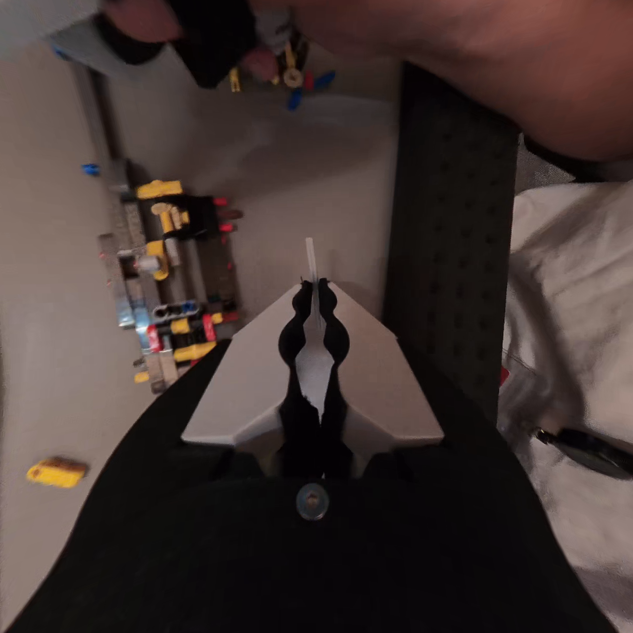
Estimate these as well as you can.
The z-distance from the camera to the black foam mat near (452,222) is 19.0cm.
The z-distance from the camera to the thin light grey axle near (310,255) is 14.7cm.
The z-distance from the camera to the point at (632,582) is 16.7cm.
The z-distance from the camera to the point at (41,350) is 14.8cm.
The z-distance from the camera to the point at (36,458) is 14.8cm.
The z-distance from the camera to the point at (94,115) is 14.5cm.
